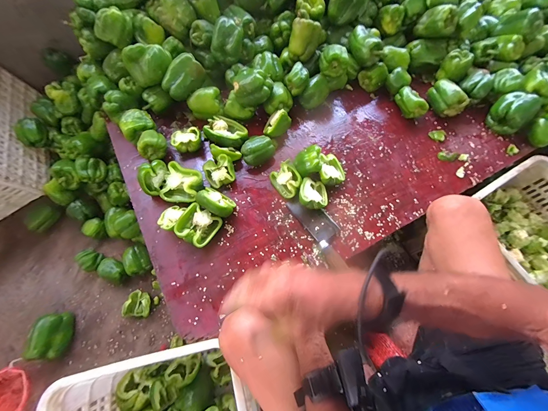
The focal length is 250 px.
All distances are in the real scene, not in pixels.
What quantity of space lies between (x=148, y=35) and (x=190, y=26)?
11.6 centimetres

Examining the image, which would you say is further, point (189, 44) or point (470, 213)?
point (189, 44)

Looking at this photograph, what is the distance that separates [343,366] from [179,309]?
324mm

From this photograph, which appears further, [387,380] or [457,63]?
[457,63]

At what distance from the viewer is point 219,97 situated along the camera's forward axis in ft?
2.267

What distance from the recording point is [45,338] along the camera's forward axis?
0.749 metres

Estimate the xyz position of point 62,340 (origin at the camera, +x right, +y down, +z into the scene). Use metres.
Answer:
(-0.680, 0.434, 0.795)

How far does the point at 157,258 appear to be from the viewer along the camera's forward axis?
0.547 metres

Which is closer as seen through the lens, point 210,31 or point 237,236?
point 237,236

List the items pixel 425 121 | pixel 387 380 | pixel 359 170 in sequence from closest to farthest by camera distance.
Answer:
pixel 387 380, pixel 359 170, pixel 425 121

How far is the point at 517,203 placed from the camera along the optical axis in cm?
73.5

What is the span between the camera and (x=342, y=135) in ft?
2.364

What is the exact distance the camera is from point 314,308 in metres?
0.273

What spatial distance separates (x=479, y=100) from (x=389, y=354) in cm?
74.4

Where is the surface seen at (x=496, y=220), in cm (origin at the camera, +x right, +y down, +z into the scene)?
(66.5, 4.6, 73.7)

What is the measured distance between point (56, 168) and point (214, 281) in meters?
0.687

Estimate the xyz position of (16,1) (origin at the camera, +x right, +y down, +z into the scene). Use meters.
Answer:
(-0.855, -0.677, 0.819)

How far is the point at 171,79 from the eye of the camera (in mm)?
650

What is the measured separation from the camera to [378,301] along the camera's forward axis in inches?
11.37

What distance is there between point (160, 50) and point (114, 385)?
88.2 centimetres

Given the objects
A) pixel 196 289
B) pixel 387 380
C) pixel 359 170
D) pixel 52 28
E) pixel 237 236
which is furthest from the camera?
pixel 52 28

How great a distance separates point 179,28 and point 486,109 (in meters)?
0.929

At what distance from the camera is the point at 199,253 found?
550 mm
